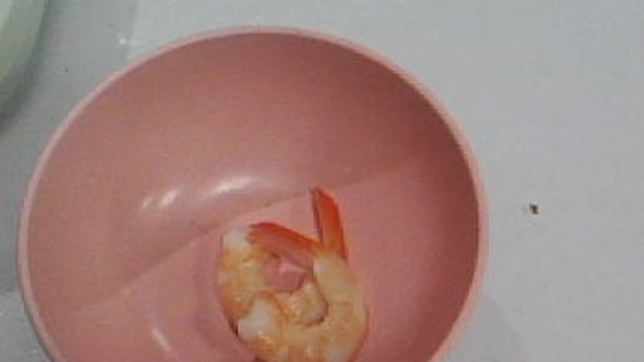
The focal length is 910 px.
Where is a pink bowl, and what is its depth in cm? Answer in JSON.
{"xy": [205, 139], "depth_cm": 31.3}
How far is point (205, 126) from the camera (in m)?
0.311
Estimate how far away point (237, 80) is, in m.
0.303
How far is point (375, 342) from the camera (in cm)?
29.3
